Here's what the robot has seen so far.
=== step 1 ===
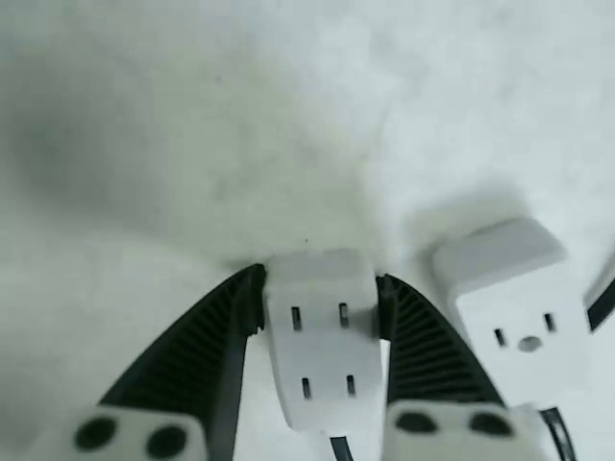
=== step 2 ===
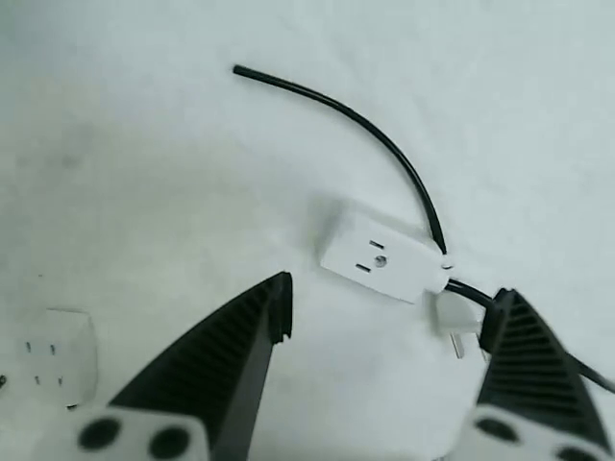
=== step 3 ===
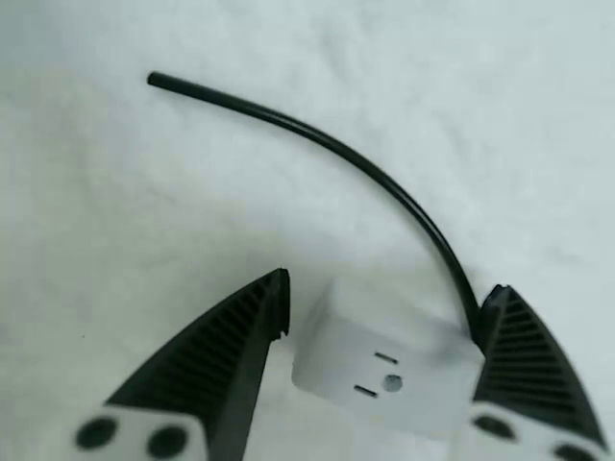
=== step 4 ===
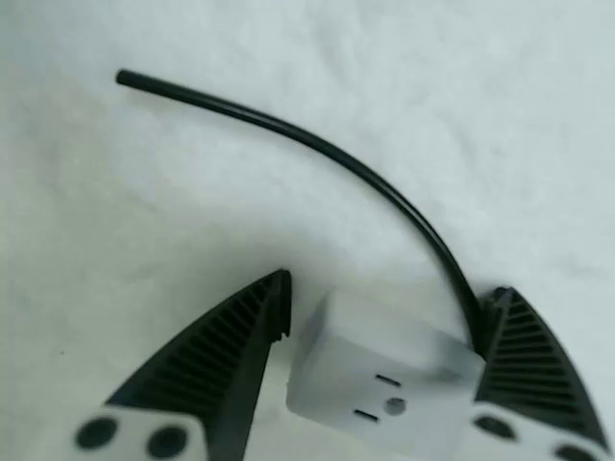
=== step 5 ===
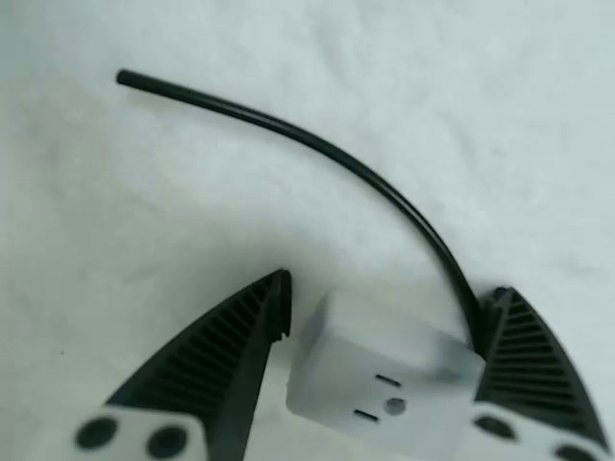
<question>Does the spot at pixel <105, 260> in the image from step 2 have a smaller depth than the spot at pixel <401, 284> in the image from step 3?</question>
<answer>No.</answer>
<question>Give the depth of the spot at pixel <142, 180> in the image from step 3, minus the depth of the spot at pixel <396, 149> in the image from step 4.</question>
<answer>20 millimetres.</answer>
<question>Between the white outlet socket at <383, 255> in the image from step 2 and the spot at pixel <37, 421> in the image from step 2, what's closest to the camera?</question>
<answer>The white outlet socket at <383, 255> in the image from step 2.</answer>
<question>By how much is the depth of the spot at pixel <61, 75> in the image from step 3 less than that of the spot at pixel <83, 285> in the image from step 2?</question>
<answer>104 millimetres.</answer>
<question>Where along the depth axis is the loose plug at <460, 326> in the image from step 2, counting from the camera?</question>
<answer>Approximately 214 millimetres.</answer>
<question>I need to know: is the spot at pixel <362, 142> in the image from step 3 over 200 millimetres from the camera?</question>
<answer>No.</answer>
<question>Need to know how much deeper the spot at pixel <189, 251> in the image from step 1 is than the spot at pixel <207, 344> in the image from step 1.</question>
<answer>Approximately 31 millimetres.</answer>
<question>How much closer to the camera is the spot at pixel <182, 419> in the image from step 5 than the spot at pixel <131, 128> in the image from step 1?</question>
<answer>39 millimetres.</answer>
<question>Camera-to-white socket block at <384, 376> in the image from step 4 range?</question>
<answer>Approximately 108 millimetres.</answer>
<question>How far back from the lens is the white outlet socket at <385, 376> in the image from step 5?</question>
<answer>Approximately 107 millimetres.</answer>
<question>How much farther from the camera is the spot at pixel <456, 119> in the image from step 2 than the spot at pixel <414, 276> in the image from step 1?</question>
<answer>52 millimetres.</answer>
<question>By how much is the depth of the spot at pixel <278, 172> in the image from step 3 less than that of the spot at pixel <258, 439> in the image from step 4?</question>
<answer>22 millimetres.</answer>
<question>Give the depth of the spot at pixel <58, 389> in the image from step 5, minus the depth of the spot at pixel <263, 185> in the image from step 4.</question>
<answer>29 millimetres.</answer>
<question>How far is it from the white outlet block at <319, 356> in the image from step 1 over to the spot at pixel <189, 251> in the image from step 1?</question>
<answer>Approximately 50 millimetres.</answer>
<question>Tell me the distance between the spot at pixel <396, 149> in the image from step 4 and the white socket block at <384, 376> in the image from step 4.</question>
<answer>Approximately 56 millimetres.</answer>
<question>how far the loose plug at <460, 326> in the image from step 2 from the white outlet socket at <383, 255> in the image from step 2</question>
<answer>Approximately 61 millimetres.</answer>
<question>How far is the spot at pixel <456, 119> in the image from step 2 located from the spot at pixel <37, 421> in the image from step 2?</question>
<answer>Approximately 288 millimetres.</answer>
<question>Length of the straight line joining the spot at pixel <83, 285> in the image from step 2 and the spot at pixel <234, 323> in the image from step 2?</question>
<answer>Approximately 153 millimetres.</answer>
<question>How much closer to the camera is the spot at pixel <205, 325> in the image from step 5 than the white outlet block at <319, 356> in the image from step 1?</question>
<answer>21 millimetres.</answer>
